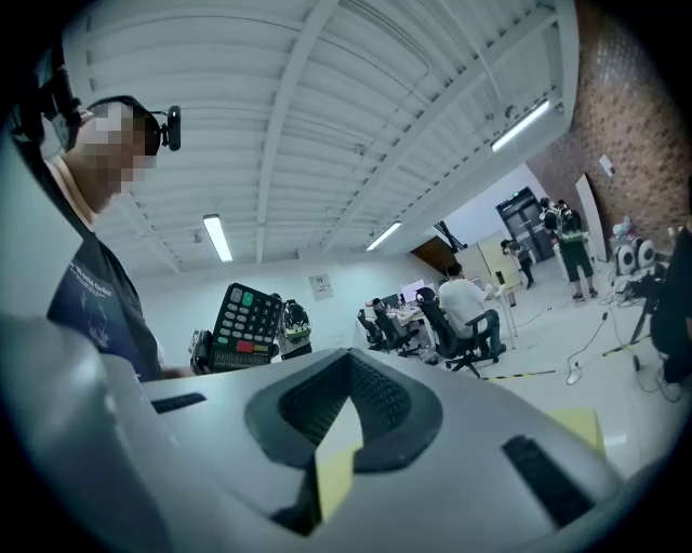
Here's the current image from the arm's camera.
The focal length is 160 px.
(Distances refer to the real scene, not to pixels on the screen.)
Now find how far the point at (210, 194) is from the point at (332, 267).
Answer: 295 cm.
is the point at (199, 264) closer than 520 cm to the camera
Answer: Yes.
Which has the lower depth value, the point at (325, 205) or the point at (210, 194)?
Answer: The point at (210, 194).
Relative to the camera, is the point at (332, 267) farther off than the point at (229, 243)?
Answer: Yes.
I'd like the distance from the camera to the point at (394, 211).
Answer: 352 cm.
Camera distance of the point at (391, 338)?
Answer: 252 cm.
How far is the point at (394, 211) located from the point at (391, 338)?
Answer: 269 cm.
